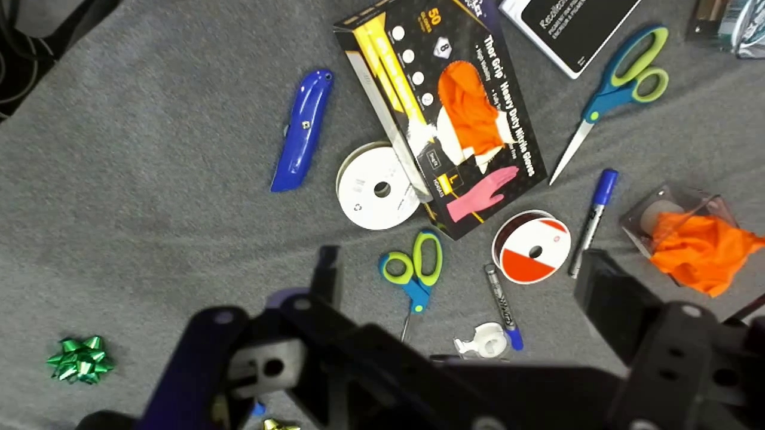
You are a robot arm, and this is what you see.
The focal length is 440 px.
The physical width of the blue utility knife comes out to 3.3 cm.
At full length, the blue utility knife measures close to 13.3 cm.
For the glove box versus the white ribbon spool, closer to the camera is the glove box.
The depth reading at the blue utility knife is 45.6 cm.
